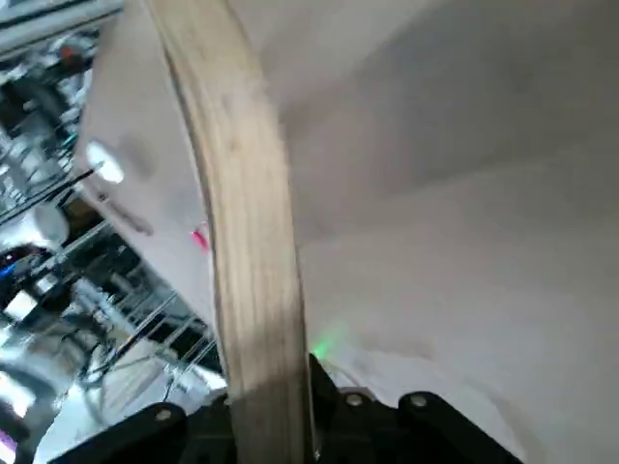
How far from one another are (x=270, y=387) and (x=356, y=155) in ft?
1.48

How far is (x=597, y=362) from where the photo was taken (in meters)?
0.49

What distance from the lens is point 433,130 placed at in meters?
0.42

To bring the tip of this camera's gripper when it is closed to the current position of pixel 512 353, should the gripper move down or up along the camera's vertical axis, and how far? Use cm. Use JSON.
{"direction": "down", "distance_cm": 13.3}

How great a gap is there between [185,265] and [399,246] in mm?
961

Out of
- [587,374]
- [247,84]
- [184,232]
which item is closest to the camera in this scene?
[247,84]

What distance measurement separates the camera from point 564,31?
0.29 meters

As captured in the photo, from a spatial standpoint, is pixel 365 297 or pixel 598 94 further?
pixel 365 297

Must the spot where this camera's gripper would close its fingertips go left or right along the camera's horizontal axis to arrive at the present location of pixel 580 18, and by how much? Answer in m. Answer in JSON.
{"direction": "right", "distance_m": 0.214}

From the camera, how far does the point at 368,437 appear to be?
95 mm

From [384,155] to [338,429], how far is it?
16.88 inches

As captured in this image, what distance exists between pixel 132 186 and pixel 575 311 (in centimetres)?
113.5

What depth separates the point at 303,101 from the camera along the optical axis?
50.6 cm

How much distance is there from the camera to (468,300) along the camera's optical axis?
22.19 inches

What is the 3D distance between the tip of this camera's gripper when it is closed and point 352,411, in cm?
5.6

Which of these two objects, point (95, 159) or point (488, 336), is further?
point (95, 159)

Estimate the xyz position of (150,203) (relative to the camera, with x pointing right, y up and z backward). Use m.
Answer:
(-0.490, 0.092, -1.140)

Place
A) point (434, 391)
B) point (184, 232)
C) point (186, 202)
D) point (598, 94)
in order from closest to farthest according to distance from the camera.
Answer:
point (598, 94) → point (434, 391) → point (186, 202) → point (184, 232)

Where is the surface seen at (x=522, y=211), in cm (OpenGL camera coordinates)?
(23.6, 2.5, -41.5)

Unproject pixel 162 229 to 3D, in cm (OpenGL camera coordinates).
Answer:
(-49.1, 1.3, -123.4)

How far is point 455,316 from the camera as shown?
60.9cm

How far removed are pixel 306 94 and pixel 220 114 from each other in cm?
44.3

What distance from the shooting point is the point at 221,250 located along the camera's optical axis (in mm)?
86

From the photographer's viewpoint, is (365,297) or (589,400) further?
(365,297)

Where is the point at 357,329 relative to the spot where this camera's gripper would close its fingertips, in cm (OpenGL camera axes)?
(11.5, -16.3, -69.9)

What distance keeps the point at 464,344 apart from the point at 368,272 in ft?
0.67

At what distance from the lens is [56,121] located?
116.7cm
